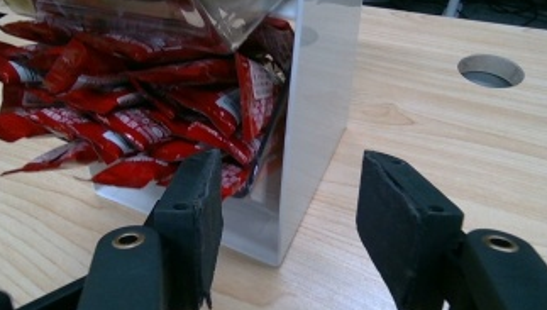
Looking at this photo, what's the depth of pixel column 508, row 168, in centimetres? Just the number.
24.3

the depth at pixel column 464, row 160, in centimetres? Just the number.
24.9

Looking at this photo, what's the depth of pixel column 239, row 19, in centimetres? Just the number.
11.1

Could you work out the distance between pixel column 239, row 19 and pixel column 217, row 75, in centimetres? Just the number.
2.7

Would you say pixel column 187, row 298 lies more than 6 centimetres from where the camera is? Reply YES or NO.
YES

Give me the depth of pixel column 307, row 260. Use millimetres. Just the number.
205

